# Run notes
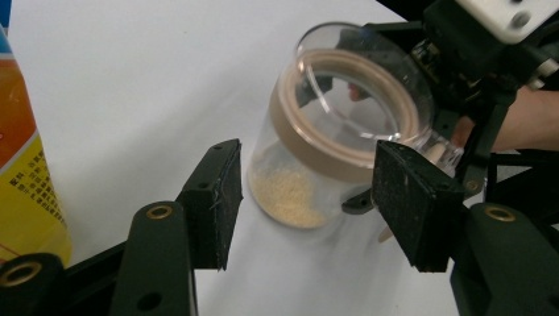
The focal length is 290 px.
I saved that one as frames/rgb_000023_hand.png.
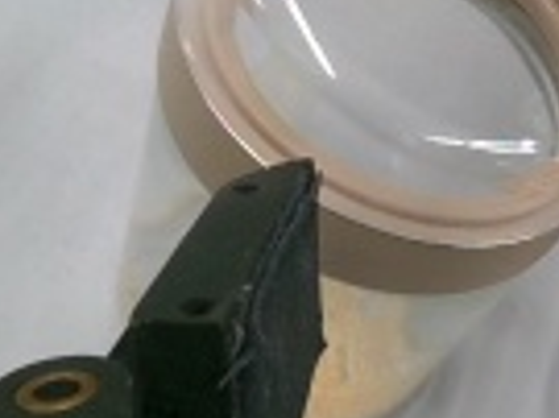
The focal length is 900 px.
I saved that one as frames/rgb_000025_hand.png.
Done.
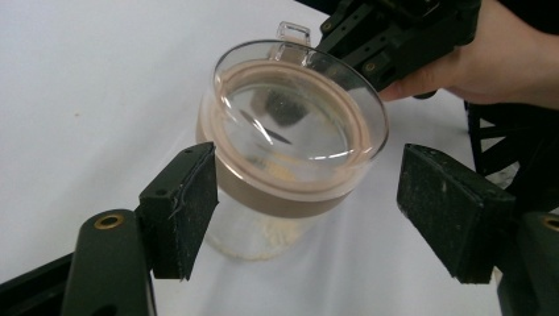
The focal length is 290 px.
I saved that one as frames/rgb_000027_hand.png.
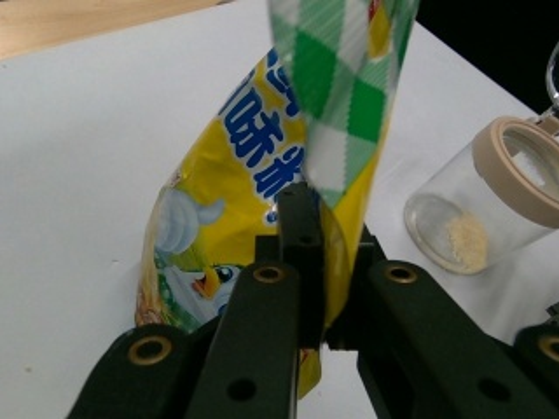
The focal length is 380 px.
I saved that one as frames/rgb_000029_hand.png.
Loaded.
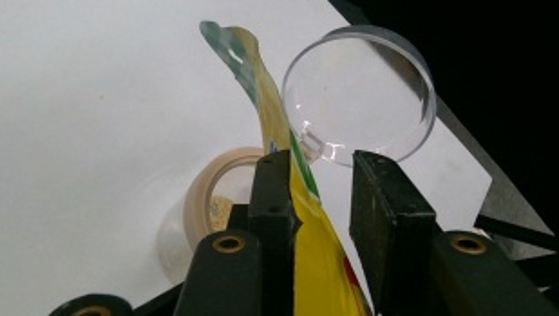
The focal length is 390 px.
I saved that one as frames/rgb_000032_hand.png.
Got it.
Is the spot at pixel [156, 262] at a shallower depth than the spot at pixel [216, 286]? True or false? False.
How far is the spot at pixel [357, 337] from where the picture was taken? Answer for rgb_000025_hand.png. 17.3 centimetres.
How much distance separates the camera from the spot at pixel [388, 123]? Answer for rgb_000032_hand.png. 21.1 centimetres.
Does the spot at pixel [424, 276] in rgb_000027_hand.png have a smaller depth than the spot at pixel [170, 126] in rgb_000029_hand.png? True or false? True.
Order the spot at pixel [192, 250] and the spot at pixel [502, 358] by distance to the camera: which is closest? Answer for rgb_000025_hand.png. The spot at pixel [192, 250].
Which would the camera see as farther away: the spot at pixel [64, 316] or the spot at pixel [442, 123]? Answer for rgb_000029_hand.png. The spot at pixel [442, 123].
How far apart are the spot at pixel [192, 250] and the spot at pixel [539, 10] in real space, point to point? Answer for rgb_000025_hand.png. 10.2 centimetres.
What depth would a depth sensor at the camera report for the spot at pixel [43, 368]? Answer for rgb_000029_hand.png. 16.6 centimetres.
